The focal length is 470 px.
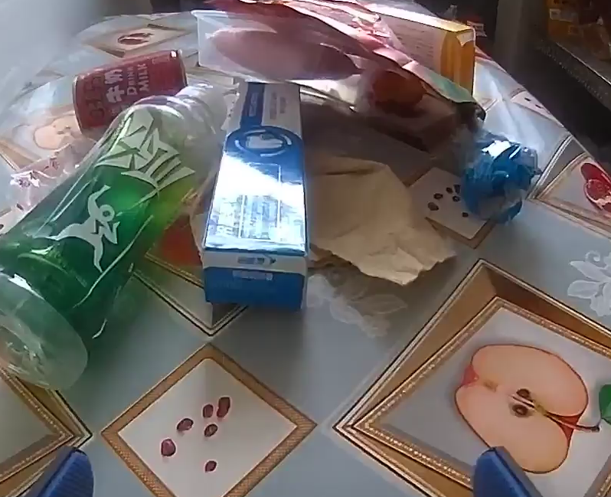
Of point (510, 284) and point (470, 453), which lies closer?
point (470, 453)

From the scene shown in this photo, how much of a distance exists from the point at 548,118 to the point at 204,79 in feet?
1.104

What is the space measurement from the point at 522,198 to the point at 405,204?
7.6cm

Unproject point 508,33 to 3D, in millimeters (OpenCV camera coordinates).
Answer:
(539, -591, 1084)

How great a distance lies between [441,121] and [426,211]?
0.424 feet

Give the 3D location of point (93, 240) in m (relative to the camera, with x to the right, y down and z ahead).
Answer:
(-0.093, -0.006, 0.194)

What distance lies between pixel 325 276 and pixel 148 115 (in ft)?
0.443

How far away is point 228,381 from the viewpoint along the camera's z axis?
20.1cm

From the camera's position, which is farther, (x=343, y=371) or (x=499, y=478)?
(x=343, y=371)

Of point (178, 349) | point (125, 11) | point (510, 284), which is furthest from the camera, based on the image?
point (125, 11)

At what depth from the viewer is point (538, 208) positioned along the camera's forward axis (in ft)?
0.945

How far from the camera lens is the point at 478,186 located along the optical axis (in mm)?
266

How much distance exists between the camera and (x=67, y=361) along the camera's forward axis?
175 millimetres

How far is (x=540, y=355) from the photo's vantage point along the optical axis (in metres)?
0.207

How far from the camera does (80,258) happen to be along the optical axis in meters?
0.184

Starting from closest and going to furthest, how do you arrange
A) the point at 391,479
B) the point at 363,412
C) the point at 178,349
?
the point at 391,479 < the point at 363,412 < the point at 178,349

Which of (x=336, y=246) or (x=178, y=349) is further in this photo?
(x=336, y=246)

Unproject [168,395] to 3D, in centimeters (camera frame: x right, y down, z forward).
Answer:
(-6.1, 6.4, 19.6)

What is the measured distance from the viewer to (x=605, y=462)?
0.163m

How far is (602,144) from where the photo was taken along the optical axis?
1175 millimetres

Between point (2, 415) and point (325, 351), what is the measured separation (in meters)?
0.160

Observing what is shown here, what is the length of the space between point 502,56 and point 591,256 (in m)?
1.094

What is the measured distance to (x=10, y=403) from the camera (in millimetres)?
186
